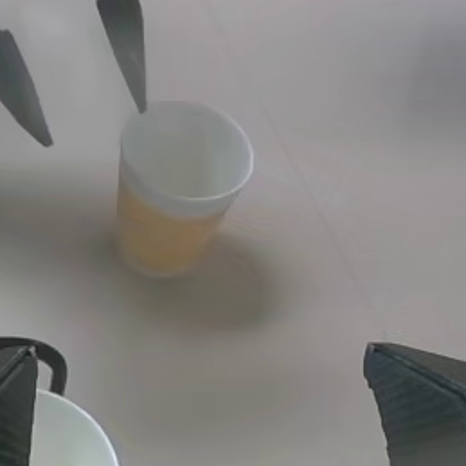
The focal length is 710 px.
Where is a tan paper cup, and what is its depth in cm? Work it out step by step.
Location: (186, 157)
Edges: (180, 274), (190, 103)
Apparent span = sqrt((190 - 180)^2 + (274 - 103)^2) = 171 px
Physical span ≈ 9.5 cm
Distance = focal length * physical span / apparent span = 710 * 9.5 / 171 = 39.4 cm
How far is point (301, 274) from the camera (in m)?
0.435
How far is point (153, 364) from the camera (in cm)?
38.7
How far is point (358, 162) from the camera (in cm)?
49.0
